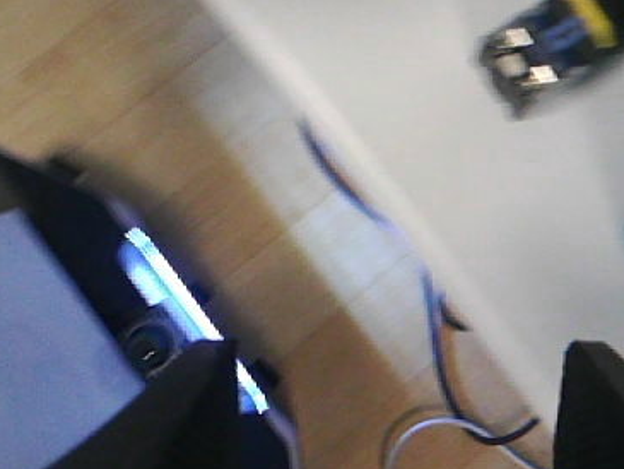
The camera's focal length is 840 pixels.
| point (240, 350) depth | 107cm. |
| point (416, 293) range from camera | 107cm. |
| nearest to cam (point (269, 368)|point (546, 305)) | Point (546, 305). |
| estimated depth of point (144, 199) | 109cm. |
